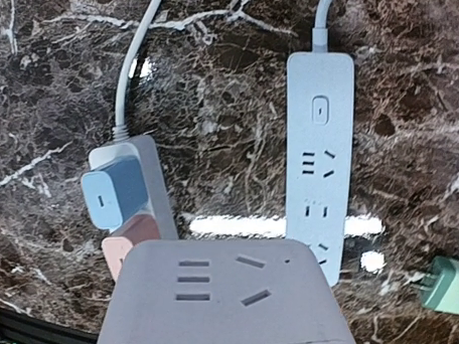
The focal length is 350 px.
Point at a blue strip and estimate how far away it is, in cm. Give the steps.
Pixel: (319, 160)
Opposite edges: (285, 167), (350, 168)
Apparent span = sqrt((350 - 285)^2 + (168 - 167)^2) = 65 px
Physical span: about 4.4 cm
Distance from the camera = focal length * physical span / apparent span = 350 * 4.4 / 65 = 23.7 cm
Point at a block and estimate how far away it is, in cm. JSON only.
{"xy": [225, 336], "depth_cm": 6.5}
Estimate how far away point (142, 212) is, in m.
0.270
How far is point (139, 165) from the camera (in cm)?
25.6
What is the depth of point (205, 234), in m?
0.299
